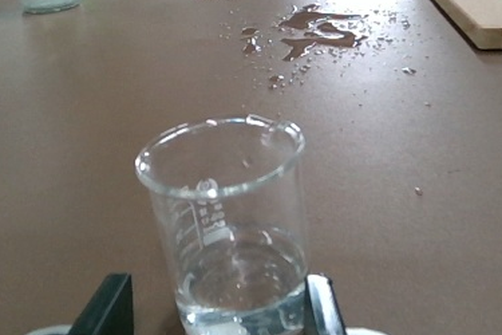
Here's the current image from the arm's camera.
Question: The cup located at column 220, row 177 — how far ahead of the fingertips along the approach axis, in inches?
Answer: 0.5 in

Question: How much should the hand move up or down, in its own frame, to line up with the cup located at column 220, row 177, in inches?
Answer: 1.5 in up

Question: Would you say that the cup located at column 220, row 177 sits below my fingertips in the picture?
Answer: no

